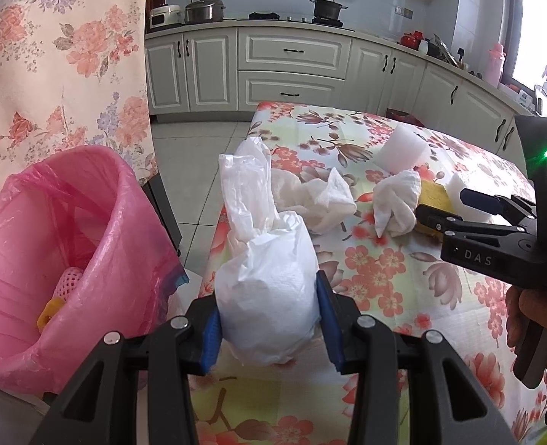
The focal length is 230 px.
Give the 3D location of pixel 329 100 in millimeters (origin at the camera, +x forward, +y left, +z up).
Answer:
(1473, -396, 861)

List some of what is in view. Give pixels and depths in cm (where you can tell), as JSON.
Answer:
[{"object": "white plastic bag", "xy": [271, 294], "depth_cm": 8.4}, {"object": "pink bag", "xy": [46, 256]}]

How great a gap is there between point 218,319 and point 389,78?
5.880 ft

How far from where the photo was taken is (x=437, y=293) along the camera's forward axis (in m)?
0.173

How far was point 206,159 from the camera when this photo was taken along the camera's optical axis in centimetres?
133.8

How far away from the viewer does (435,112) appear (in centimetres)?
114.8

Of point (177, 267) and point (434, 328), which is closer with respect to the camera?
point (434, 328)

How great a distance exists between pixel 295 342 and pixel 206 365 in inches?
1.57

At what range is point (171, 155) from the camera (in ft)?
4.503

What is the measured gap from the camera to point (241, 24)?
1084mm

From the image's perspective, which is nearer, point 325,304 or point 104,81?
point 325,304

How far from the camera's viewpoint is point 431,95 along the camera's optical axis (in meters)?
1.159

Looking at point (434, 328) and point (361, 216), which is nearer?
point (434, 328)

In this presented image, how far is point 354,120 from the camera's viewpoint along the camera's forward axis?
0.395 m

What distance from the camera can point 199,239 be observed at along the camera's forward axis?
95.5 centimetres

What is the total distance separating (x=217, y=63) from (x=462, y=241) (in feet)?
5.530

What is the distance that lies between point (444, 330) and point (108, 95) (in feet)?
2.006

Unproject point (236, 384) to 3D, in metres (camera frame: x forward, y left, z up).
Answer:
(0.128, 0.025, -0.108)
